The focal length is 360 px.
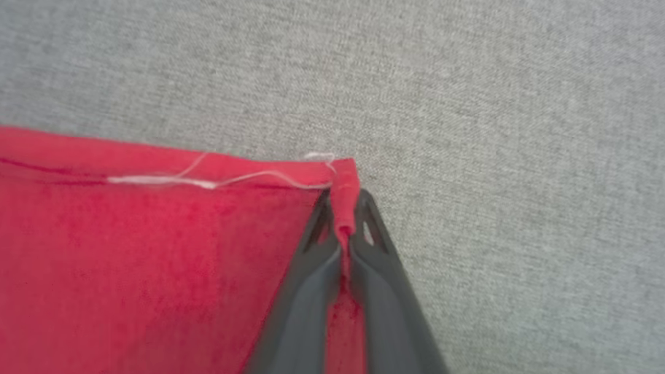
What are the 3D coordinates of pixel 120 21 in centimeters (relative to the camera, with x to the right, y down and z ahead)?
(-7.0, -5.5, 11.3)

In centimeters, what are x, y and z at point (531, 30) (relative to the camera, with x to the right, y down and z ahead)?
(7.2, -5.7, 12.5)

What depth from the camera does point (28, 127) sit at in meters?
0.108

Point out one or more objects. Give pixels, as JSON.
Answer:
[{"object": "loose white thread", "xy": [200, 183]}]

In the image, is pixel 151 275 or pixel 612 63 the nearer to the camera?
pixel 151 275

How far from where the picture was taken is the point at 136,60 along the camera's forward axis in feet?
0.369

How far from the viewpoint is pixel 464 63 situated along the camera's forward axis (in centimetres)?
12.1

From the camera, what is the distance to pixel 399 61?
119 mm

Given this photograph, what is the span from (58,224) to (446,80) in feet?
0.420

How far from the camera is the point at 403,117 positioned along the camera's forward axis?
0.117m

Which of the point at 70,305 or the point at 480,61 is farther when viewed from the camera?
the point at 480,61

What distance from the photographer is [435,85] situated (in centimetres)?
11.9

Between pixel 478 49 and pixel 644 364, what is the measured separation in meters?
0.119

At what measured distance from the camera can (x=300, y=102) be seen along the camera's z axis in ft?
0.377

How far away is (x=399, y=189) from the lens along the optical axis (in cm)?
11.4

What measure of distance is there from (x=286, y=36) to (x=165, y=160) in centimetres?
5.6
